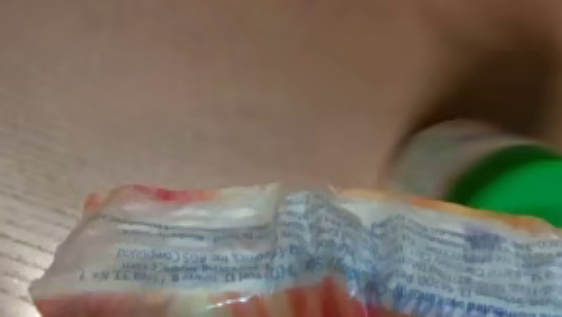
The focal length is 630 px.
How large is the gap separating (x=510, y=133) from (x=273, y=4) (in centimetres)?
12.5

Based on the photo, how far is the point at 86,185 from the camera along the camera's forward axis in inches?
10.59

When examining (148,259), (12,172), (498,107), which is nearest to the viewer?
(148,259)

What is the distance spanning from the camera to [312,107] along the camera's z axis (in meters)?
0.274

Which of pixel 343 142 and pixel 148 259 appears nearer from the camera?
pixel 148 259

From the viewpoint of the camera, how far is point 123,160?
0.882ft

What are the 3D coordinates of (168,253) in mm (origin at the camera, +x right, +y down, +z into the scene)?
(-13, 11, 74)

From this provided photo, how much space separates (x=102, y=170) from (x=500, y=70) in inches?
7.10

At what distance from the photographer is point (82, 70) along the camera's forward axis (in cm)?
25.9

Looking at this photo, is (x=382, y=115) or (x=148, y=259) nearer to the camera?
(x=148, y=259)

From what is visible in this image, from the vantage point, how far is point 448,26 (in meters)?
0.273

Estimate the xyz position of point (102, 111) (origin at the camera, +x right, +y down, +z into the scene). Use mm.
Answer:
(-73, -19, 263)

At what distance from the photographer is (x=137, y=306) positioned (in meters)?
0.068

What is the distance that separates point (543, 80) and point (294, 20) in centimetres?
11.9

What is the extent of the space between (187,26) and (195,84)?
0.024 meters

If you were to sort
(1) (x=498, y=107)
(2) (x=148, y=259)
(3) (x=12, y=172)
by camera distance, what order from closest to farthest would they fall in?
(2) (x=148, y=259)
(3) (x=12, y=172)
(1) (x=498, y=107)

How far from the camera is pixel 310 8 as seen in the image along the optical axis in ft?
0.868

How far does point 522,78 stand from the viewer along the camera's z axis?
0.283 metres

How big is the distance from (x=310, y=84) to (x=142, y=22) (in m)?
0.073

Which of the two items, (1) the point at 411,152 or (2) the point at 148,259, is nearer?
(2) the point at 148,259

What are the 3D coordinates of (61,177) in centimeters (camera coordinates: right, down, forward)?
(-9.0, 0.8, 26.7)

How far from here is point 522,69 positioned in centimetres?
28.2
